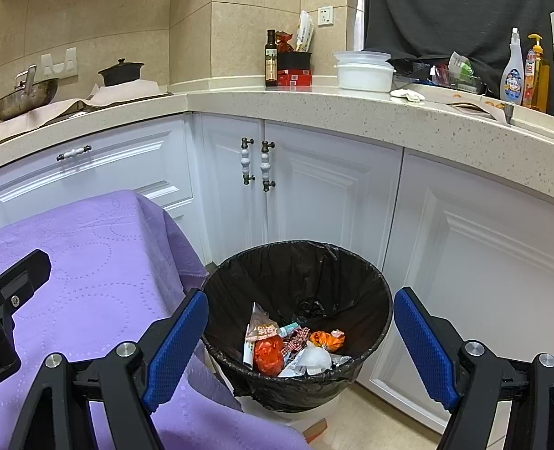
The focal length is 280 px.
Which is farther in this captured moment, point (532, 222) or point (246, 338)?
point (246, 338)

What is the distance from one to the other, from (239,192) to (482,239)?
2.040ft

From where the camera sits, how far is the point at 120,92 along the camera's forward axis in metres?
0.784

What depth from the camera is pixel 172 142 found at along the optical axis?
87.2 centimetres

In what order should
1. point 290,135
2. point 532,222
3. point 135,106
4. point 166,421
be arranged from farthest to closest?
point 135,106, point 290,135, point 532,222, point 166,421

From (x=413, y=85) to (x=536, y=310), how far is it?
785 millimetres

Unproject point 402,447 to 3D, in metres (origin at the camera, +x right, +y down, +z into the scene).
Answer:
(0.329, 0.629, 0.541)

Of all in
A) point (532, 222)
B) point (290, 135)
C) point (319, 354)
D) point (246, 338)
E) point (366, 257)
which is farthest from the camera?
point (290, 135)

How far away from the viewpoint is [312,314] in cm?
51.8

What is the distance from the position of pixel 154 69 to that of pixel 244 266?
124.4cm

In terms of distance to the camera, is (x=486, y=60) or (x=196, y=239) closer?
(x=486, y=60)

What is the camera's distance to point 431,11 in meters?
0.645

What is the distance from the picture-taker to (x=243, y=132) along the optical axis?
2.200 feet

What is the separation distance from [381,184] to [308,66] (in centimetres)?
86.7

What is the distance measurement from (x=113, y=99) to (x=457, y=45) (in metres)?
1.132

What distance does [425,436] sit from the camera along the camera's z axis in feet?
1.813

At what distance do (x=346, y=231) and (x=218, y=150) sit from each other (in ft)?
1.555

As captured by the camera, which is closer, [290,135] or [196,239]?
[290,135]

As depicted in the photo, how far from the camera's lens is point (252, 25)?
36.00 inches

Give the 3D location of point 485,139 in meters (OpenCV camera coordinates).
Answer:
(0.236, -0.098, 0.246)

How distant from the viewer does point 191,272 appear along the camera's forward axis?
2.450 feet

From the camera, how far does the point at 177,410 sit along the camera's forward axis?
0.169 metres

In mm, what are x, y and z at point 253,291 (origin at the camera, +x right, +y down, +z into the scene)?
(-41, 114, 473)
